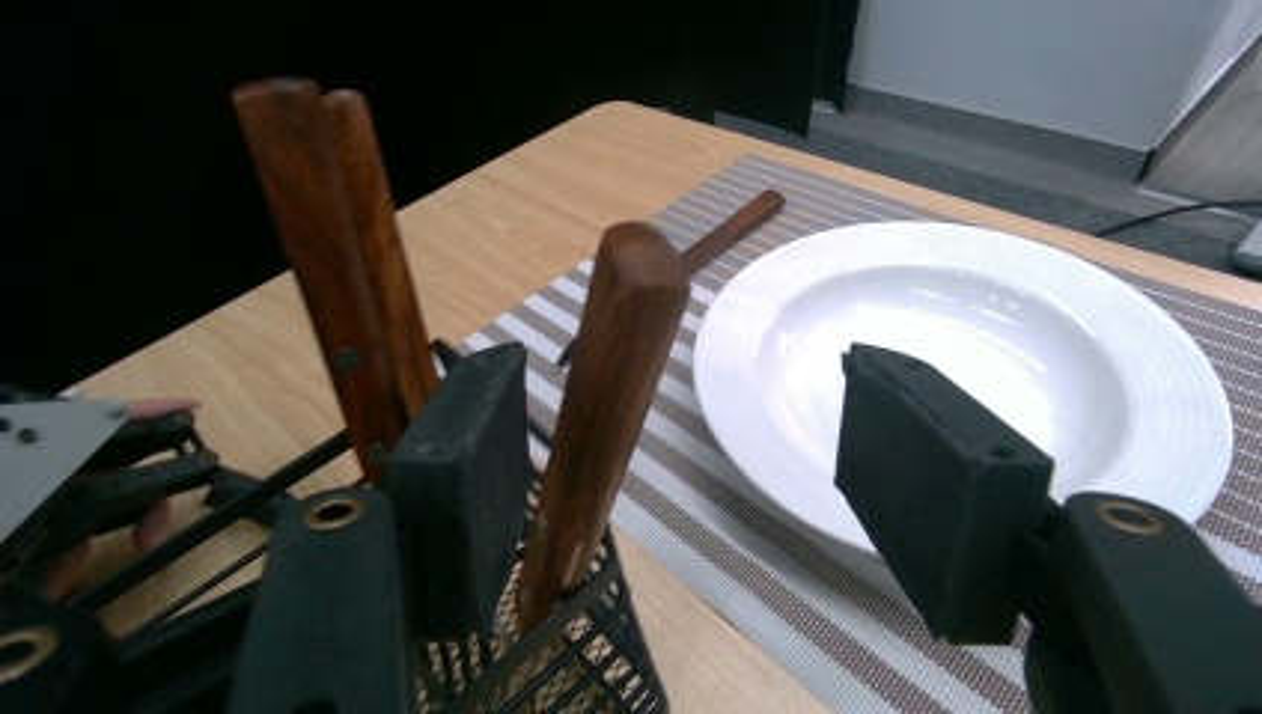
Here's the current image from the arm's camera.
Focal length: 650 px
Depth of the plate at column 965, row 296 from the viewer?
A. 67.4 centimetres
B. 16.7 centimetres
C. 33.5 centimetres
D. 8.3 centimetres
C. 33.5 centimetres
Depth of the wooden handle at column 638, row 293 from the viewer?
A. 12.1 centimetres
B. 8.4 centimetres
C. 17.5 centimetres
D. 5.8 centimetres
B. 8.4 centimetres
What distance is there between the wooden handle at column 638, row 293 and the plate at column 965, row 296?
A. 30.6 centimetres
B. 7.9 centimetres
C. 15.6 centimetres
A. 30.6 centimetres
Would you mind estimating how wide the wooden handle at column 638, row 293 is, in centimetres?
1.3 centimetres.
